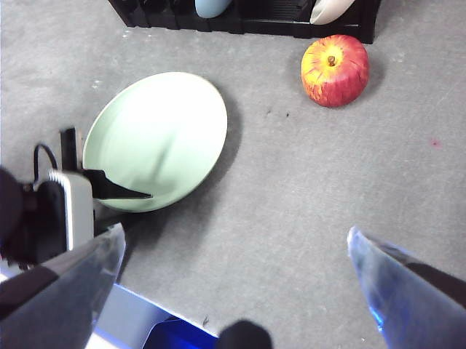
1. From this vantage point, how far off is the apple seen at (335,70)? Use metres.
0.333 metres
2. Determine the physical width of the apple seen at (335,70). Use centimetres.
6.9 centimetres
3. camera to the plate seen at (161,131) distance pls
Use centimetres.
44.4 centimetres
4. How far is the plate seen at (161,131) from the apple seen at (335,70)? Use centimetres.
23.6 centimetres
